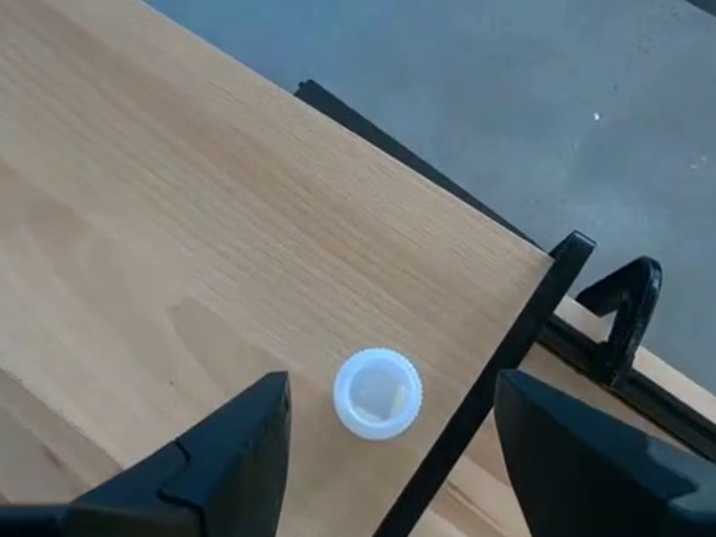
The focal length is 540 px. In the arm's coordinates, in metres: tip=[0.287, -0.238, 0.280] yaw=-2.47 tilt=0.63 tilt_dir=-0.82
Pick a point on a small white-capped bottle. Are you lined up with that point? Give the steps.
Small white-capped bottle: at (377, 394)
Going straight down, the gripper lands at: (393, 416)
Offset right in the picture ~ -0.006 m
Offset up in the picture ~ 0.007 m
Picture right, in the arm's axes = (cos(yaw), sin(yaw)) = (cos(-2.47), sin(-2.47)) = (-0.783, -0.622)
Picture up, in the arm's axes = (-sin(yaw), cos(yaw)) = (0.622, -0.783)
Move = offset right * picture right + offset up * picture up = -0.006 * (-0.783, -0.622) + 0.007 * (0.622, -0.783) = (0.009, -0.002) m
Goal = tip + move = (0.287, -0.238) + (0.009, -0.002) = (0.296, -0.240) m
Distance to move = sqrt(0.009**2 + (-0.002)**2) = 0.009 m
Lined up (within 0.02 m)? 0.009 < 0.02, so yes
